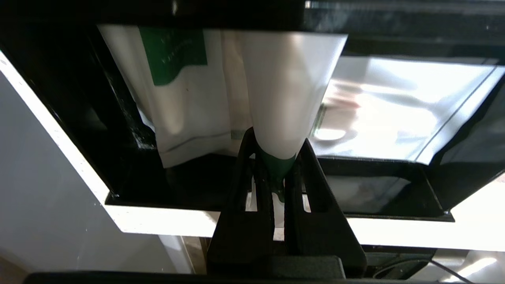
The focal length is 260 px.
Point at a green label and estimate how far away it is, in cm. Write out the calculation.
Pixel: (174, 46)
Edge pixels: (147, 57), (204, 41)
Size in the image = sqrt((204 - 147)^2 + (57 - 41)^2) = 59 px
True size: about 2.4 cm
Depth = focal length * true size / size in the image = 260 * 2.4 / 59 = 10.6 cm
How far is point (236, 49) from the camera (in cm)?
11.3
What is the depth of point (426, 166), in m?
0.166
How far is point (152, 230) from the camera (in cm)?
29.4
